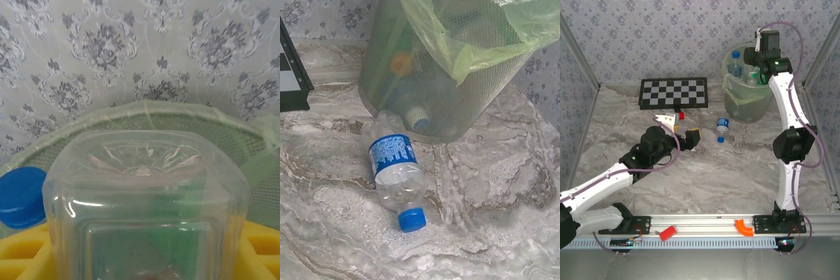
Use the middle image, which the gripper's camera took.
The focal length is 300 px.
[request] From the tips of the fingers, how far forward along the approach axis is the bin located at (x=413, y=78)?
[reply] 31.5 centimeters
